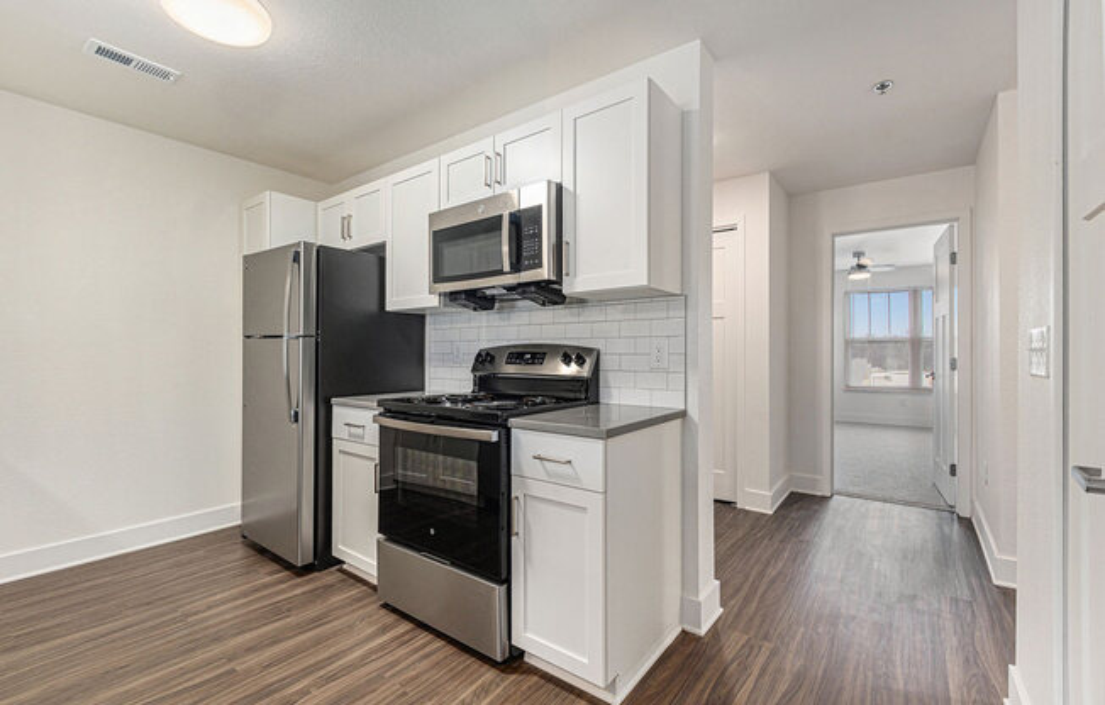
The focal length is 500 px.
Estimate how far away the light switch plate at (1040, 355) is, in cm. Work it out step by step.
Endpoints: (1038, 326), (1039, 377)
Actual size ≈ 13.9 cm
Apparent size = sqrt((1039 - 1038)^2 + (377 - 326)^2) = 51 px
Depth = focal length * actual size / apparent size = 500 * 13.9 / 51 = 136.3 cm
